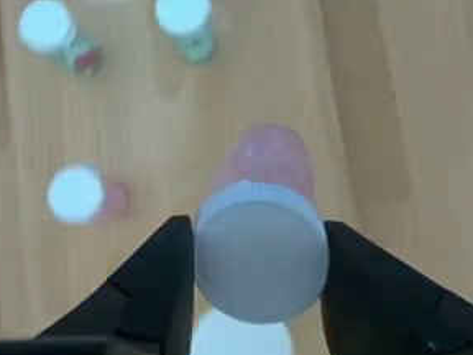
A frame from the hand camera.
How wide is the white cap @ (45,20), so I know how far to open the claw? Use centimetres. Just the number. 3
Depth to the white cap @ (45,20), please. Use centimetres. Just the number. 27
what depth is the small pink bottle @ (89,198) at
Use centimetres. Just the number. 25
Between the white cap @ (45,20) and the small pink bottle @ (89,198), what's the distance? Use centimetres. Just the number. 9
